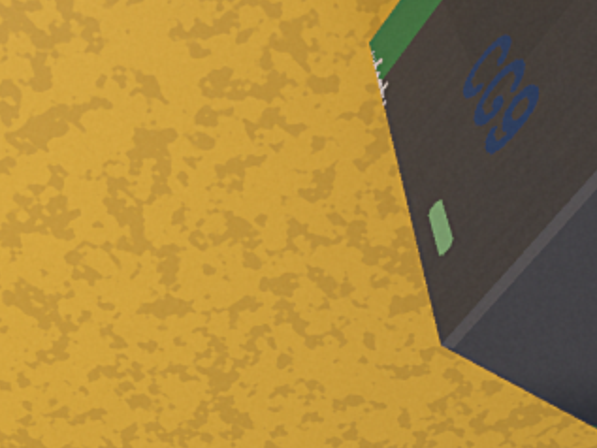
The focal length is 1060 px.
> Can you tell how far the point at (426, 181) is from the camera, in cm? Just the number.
12.8
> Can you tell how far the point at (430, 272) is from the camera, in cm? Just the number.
11.6
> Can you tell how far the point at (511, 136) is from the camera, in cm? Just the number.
11.4
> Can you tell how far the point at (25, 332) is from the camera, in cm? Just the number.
20.6
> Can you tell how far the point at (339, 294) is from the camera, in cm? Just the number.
20.3
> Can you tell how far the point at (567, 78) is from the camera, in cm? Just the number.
10.9
